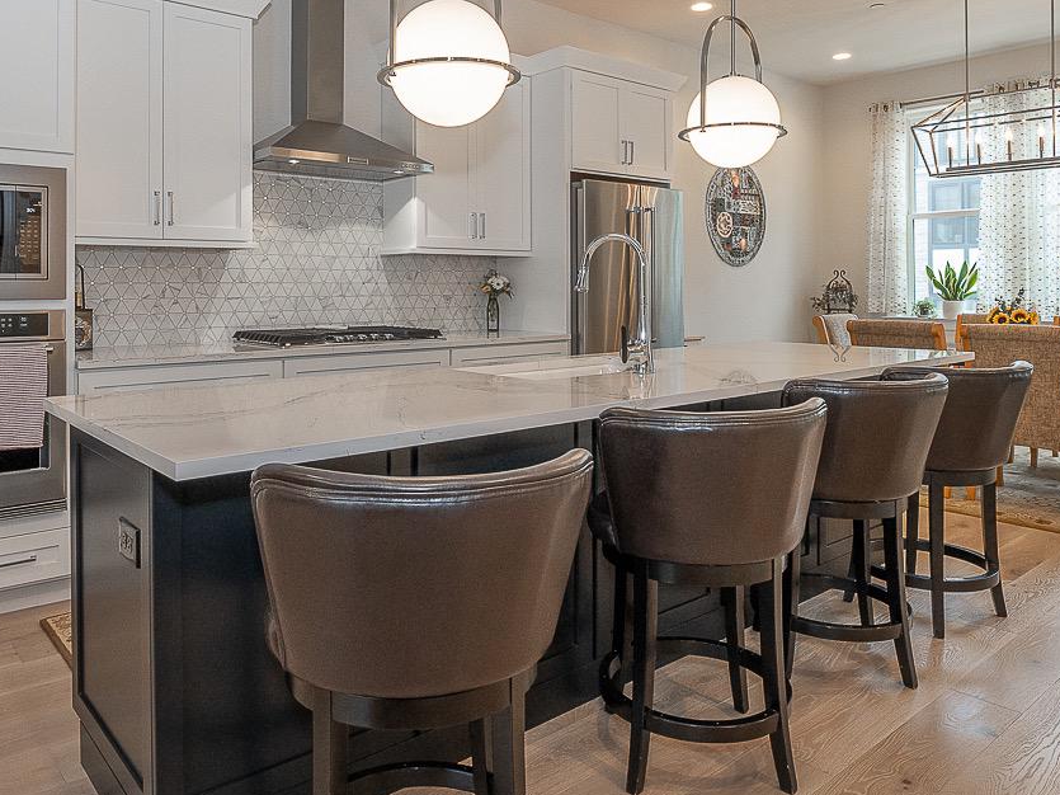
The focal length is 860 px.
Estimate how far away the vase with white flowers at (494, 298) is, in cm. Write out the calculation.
Endpoints: (505, 275), (488, 335)
True span ≈ 37.0 cm
Span in pixels = √((505 − 488)² + (335 − 275)²) = 62 px
Depth = focal length × true span / span in pixels = 860 × 37.0 / 62 = 513.2 cm
